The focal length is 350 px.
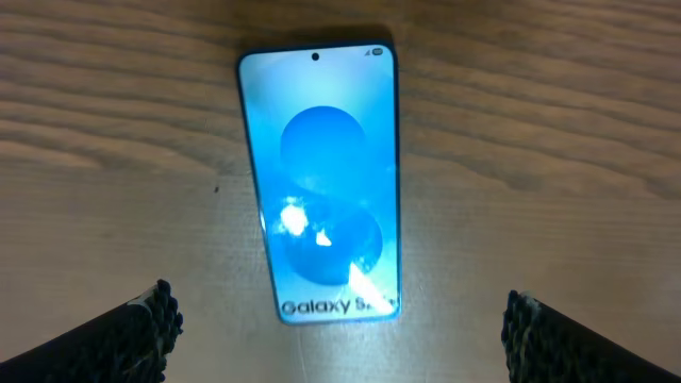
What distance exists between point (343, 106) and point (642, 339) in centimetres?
25.9

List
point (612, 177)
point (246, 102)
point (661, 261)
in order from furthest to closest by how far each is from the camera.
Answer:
point (661, 261)
point (612, 177)
point (246, 102)

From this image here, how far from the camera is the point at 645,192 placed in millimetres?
195

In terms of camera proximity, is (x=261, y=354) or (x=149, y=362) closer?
(x=149, y=362)

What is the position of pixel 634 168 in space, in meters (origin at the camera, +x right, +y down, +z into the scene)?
(0.162, -0.013, 0.190)

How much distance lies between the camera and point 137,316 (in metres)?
0.08

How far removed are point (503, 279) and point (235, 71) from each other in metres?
0.19

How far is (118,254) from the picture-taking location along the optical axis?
198mm

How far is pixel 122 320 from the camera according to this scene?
75 mm

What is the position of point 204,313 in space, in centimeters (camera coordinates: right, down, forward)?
(-8.6, 7.6, 21.5)

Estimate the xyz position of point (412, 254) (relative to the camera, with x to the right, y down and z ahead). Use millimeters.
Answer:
(41, 37, 205)

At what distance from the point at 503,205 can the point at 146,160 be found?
0.644ft

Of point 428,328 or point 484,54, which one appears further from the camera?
point 428,328

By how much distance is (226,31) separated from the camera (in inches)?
6.27

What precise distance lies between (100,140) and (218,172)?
6.1 centimetres

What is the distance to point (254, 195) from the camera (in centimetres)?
18.8

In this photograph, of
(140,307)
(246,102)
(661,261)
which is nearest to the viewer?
(140,307)

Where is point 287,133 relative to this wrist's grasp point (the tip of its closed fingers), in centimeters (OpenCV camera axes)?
(-2.6, -6.2, 7.3)

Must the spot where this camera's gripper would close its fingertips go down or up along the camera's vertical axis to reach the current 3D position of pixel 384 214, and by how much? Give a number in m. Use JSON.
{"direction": "up", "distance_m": 0.022}

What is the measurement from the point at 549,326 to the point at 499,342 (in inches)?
7.10

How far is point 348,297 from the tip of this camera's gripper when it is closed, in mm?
112

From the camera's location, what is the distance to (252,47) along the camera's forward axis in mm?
162

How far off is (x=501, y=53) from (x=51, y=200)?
247mm

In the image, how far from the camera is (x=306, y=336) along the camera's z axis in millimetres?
224

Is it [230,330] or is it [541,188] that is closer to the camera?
[541,188]

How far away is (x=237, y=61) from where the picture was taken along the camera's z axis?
156 millimetres

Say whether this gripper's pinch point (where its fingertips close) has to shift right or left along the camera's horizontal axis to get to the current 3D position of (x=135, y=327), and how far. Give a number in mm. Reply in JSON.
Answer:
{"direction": "left", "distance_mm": 46}
